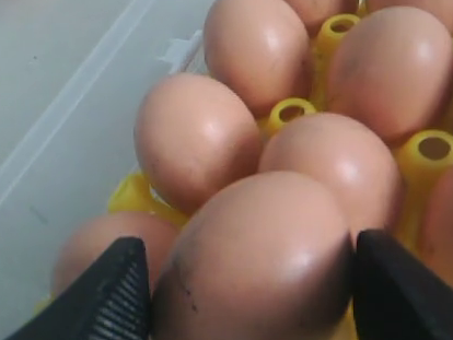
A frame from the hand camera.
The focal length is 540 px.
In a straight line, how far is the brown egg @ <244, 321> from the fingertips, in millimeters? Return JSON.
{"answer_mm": 19}

